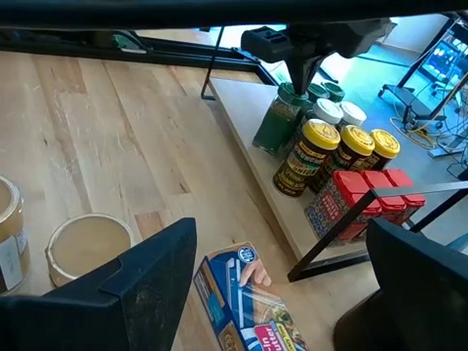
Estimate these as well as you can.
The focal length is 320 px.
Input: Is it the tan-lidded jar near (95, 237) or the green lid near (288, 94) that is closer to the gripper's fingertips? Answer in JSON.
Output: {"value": "tan-lidded jar"}
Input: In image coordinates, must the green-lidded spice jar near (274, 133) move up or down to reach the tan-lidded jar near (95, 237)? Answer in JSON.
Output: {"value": "down"}
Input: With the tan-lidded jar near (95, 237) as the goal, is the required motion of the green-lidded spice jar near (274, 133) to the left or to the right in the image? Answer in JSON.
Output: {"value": "left"}
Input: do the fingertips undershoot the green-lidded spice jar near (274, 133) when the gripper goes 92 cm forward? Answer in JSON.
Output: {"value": false}
